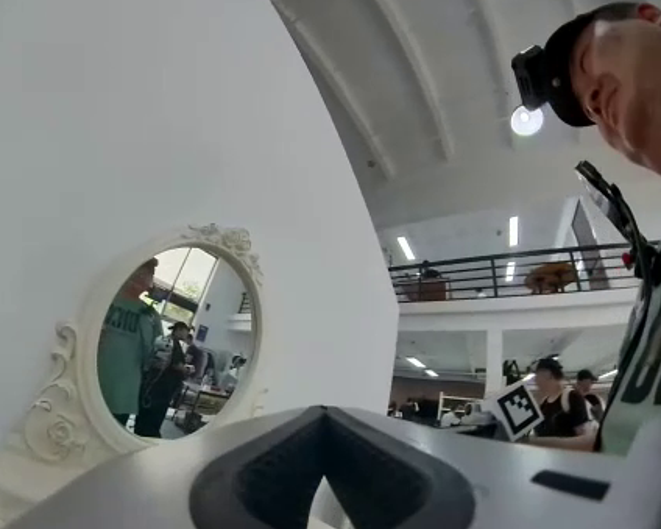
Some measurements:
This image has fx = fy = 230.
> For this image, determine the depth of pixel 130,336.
~446 millimeters
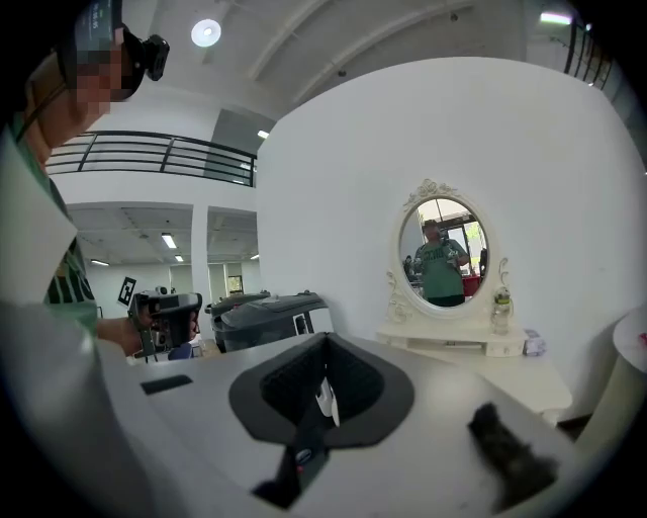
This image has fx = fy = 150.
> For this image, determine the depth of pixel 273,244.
~1905 millimeters
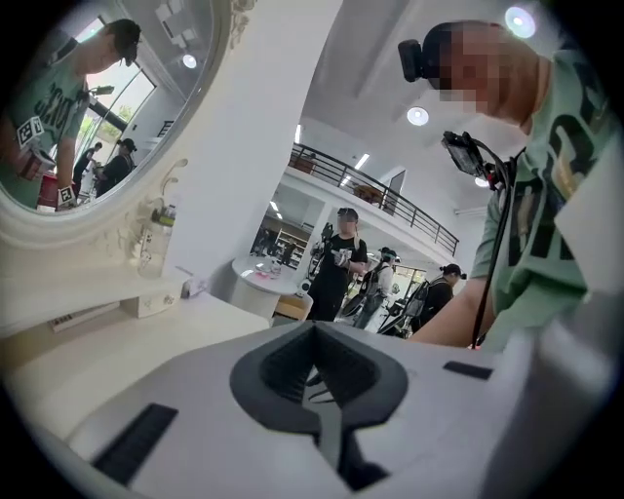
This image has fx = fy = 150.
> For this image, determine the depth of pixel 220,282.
~1083 millimeters
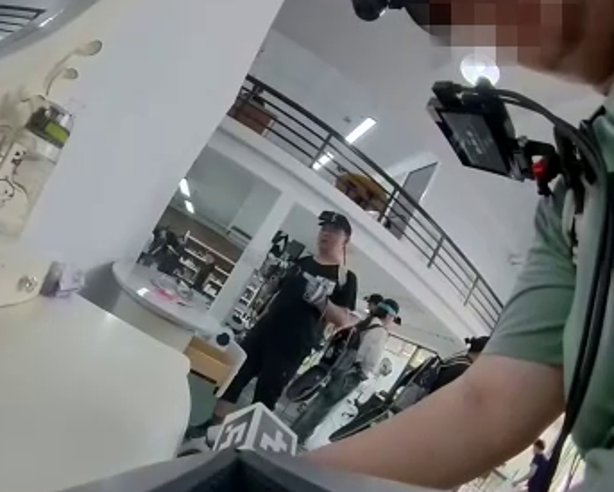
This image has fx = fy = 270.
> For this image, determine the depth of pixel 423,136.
~5408 millimeters
